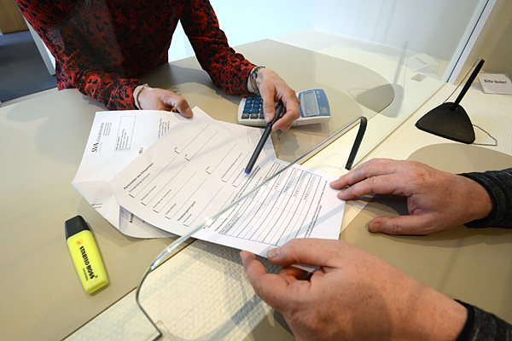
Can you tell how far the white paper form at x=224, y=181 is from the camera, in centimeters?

35.9 centimeters

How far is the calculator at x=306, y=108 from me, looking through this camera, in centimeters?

50.4 centimeters

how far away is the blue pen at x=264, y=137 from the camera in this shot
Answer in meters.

0.431 meters

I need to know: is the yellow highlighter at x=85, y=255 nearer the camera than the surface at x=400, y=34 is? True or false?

True

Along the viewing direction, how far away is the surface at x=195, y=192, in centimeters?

34.1 centimeters

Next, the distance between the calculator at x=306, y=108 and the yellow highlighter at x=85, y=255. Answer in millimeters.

382 millimeters

